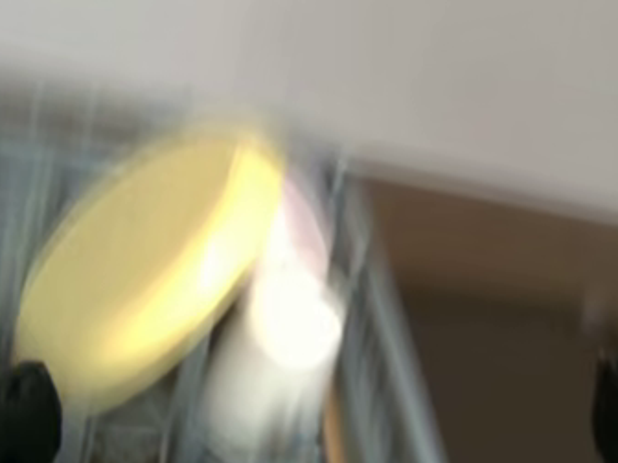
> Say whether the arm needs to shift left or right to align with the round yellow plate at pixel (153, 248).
left
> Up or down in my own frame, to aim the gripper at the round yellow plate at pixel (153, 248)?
down
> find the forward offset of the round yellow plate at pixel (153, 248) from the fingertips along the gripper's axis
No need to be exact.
about 18 centimetres
